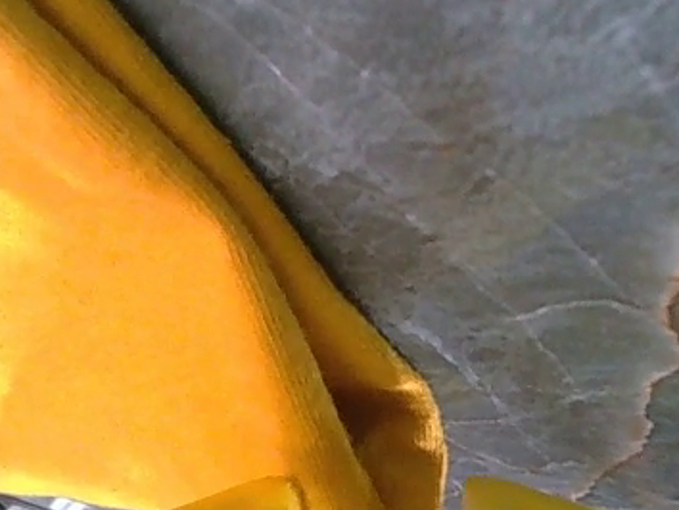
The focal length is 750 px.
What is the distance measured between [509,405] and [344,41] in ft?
0.163

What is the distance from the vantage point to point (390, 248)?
7.9 cm

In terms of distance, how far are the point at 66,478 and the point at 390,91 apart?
10.5 centimetres

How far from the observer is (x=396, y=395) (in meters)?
0.091

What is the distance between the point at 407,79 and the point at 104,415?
0.258 feet

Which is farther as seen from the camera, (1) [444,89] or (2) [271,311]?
(2) [271,311]

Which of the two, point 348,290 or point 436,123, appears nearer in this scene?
point 436,123

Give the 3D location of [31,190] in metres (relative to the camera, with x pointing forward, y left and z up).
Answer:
(0.088, 0.035, 0.007)

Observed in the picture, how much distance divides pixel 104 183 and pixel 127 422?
0.048m

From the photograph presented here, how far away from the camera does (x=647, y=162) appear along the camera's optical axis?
5.5cm

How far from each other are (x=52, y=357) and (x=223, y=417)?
0.116 feet

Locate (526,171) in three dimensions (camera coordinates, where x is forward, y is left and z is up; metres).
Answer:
(0.062, -0.016, 0.007)

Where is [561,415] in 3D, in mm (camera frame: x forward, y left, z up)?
(86, -26, -18)

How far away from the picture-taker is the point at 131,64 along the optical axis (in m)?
0.071

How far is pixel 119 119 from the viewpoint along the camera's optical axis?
2.82 inches

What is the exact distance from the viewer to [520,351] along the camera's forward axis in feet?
0.264

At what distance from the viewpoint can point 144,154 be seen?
73 millimetres

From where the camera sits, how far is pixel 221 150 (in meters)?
0.076

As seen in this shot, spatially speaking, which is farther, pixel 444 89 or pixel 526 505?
pixel 526 505

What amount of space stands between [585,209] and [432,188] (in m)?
0.014

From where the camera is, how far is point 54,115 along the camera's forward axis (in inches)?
2.86
